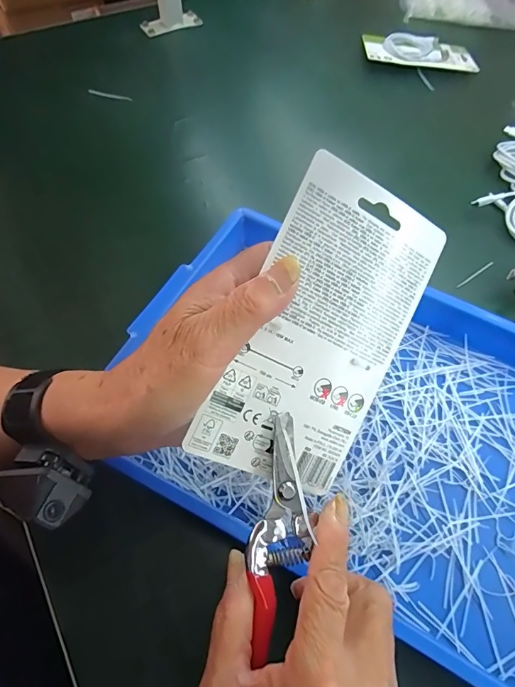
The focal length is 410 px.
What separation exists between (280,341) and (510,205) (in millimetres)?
418

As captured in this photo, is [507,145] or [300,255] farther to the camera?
[507,145]

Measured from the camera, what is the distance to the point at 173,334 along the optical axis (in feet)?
0.678

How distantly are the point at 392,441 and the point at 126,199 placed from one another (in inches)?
15.77

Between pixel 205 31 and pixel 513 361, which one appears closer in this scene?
pixel 513 361

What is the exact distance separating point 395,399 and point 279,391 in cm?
18.8

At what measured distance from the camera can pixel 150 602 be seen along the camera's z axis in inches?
12.21

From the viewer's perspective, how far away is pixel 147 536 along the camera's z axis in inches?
12.88

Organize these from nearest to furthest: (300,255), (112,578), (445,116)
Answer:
(300,255)
(112,578)
(445,116)

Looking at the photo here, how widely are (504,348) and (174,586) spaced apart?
37.3 cm

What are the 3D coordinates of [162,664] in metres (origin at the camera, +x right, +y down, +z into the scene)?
(-0.067, 0.229, 0.293)

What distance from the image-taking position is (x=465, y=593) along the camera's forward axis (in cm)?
31.1

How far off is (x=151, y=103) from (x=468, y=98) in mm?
463

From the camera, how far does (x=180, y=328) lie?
0.677ft

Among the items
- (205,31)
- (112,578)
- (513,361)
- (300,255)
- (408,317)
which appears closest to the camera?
(300,255)

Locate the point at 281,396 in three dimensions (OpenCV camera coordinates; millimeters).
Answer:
(13, 30, 232)

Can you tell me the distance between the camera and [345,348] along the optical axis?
242 millimetres

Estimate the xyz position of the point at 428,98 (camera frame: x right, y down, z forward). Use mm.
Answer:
(251, -361, 605)

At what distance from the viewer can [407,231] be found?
0.793ft

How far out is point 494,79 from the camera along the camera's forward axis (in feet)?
2.020

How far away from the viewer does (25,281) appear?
1.467 ft

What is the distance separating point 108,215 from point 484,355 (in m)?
0.439

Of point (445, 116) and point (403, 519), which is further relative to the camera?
point (445, 116)
